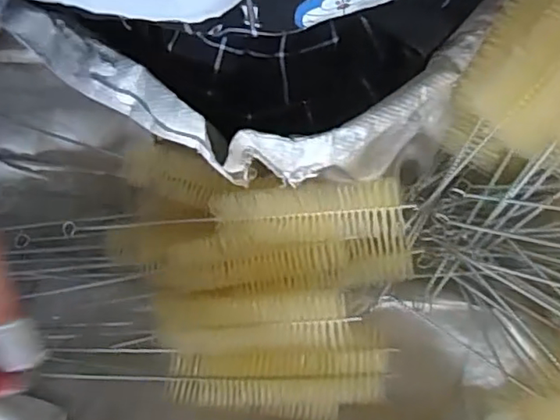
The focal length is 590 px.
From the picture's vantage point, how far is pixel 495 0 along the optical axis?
0.358 meters

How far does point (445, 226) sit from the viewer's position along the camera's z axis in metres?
0.411

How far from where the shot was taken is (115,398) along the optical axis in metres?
0.412

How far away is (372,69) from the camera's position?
35.8 cm

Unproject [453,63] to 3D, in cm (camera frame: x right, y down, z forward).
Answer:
(10.1, -8.8, 34.8)

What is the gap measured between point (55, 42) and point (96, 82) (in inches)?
1.72

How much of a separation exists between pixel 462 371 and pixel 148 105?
0.282 m

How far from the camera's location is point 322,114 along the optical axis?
0.371 meters

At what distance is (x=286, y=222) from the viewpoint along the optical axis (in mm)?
367

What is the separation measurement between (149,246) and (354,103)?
166mm

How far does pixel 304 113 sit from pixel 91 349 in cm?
21.6

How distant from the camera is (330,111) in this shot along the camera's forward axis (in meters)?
0.369

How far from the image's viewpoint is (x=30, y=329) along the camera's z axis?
0.301 meters

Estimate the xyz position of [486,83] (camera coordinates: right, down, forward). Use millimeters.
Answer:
(117, -74, 339)

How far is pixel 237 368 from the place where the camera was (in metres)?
0.390

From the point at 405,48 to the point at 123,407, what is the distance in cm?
30.3

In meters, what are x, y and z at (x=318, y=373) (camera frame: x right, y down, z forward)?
(0.022, 0.101, 0.383)

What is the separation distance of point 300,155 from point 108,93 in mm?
139
